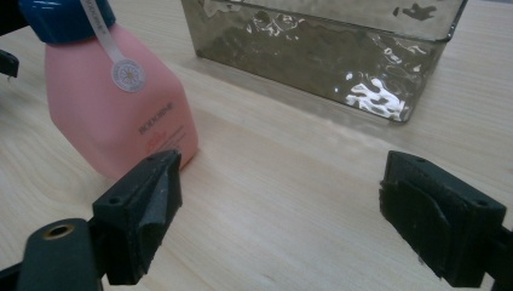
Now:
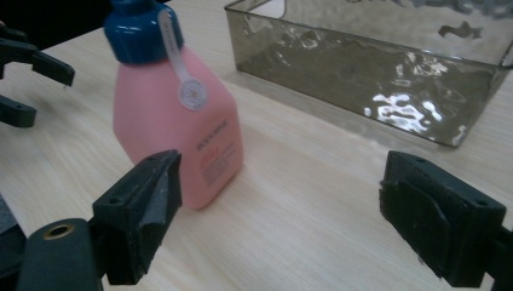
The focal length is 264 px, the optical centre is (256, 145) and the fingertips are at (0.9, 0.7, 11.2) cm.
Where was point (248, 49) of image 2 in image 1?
[205, 33]
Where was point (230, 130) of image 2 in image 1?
[178, 113]
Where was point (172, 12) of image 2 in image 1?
out of view
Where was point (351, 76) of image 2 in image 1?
[306, 58]
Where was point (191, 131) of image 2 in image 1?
[131, 114]
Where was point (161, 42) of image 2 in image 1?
[85, 18]
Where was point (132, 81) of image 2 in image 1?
[60, 63]
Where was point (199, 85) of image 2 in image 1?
[135, 65]
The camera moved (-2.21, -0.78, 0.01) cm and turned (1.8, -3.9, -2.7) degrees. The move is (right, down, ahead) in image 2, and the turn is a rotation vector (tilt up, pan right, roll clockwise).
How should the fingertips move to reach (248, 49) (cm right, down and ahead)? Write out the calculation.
Match in image 1: (205, 33)
Lens distortion: small
Without the rotation = (205, 33) rotated by (-1.8, 3.9, 2.7) degrees = (229, 42)
Disparity in x = 229 - 248 = -19 px
Pixels from centre = 229 - 256 = -27 px
Depth = (focal length * move right - pixels from centre * move ahead) / disparity = (264 * (-2.21) - (-27) * 0.01) / (-19) = (-583.44 - (-0.27)) / (-19) = -583.17 / (-19) = 30.7 cm
Right of the camera = (x - centre x) * depth / focal length = (248 - 256) * 30.7 / 264 = -0.9 cm
Down from the camera = (y - centre y) * depth / focal length = (49 - 145) * 30.7 / 264 = -11.2 cm
Offset = (right, down, depth) - fingertips = (-0.9, -11.2, 30.7) - (0.9, 0.7, 11.2) = (-1.8, -11.9, 19.5) cm
Would the fingertips close on that exact spot? no
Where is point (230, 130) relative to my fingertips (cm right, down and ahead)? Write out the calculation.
Match in image 1: (178, 113)
Lens distortion: small
Without the rotation = (178, 113) rotated by (-1.8, 3.9, 2.7) degrees = (199, 119)
Disparity in x = 199 - 230 = -31 px
Pixels from centre = 199 - 256 = -57 px
Depth = (focal length * move right - pixels from centre * move ahead) / disparity = (264 * (-2.21) - (-57) * 0.01) / (-31) = (-583.44 - (-0.57)) / (-31) = -582.87 / (-31) = 18.8 cm
Right of the camera = (x - centre x) * depth / focal length = (230 - 256) * 18.8 / 264 = -1.9 cm
Down from the camera = (y - centre y) * depth / focal length = (130 - 145) * 18.8 / 264 = -1.1 cm
Offset = (right, down, depth) - fingertips = (-1.9, -1.1, 18.8) - (0.9, 0.7, 11.2) = (-2.8, -1.8, 7.6) cm
Would the fingertips close on that exact spot? no
